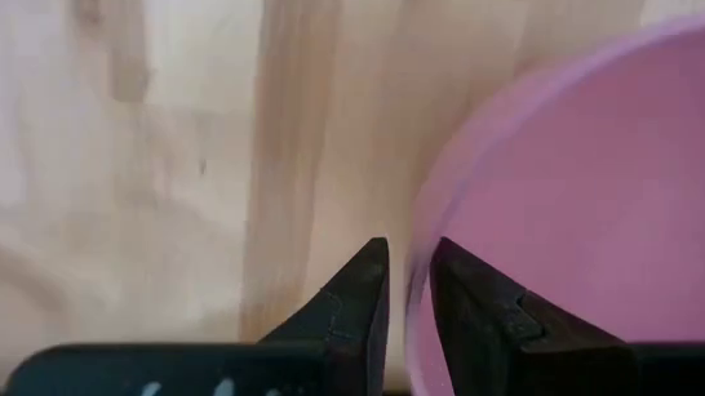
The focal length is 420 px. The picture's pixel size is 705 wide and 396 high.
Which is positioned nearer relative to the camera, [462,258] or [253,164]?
[462,258]

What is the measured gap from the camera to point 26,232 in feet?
0.505

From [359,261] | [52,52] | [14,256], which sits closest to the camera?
[359,261]

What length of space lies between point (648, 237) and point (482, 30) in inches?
4.01

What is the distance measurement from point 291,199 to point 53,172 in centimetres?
8.1

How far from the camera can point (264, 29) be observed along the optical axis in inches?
5.48

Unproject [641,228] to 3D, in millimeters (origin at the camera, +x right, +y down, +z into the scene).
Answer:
(111, 12, 155)

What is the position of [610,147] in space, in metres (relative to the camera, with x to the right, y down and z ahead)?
(0.091, -0.018, 0.143)

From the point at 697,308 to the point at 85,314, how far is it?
235 mm

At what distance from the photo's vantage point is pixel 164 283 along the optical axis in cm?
16.8

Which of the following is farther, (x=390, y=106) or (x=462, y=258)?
(x=390, y=106)

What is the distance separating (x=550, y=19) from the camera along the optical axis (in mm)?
149

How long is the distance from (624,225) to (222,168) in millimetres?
154

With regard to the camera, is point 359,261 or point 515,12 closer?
point 359,261

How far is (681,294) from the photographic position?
153 millimetres

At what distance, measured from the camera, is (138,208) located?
156mm

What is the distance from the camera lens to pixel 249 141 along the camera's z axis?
152 mm

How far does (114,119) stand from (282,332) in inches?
4.60

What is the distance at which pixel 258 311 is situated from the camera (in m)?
0.178

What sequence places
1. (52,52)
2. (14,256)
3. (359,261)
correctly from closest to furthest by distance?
(359,261) → (52,52) → (14,256)

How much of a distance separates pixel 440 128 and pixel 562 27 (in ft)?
0.192

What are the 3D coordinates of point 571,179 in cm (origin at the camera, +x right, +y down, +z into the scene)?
(8.1, -0.7, 15.0)

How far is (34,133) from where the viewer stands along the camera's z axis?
142mm
